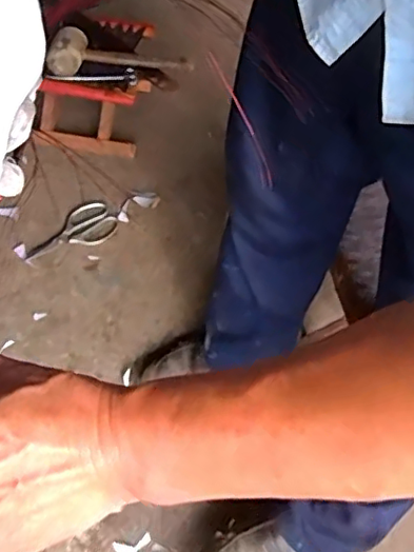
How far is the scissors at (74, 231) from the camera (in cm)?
122.7
